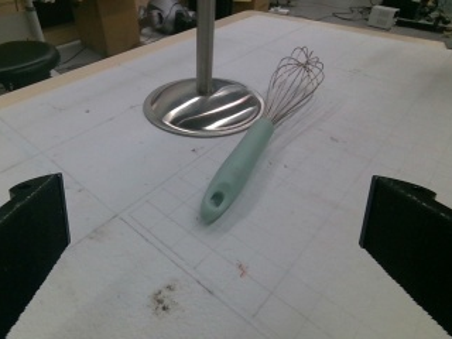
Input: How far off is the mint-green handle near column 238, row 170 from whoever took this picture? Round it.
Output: Its depth is about 26 centimetres.
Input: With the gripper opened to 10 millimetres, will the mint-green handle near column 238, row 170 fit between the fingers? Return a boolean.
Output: false
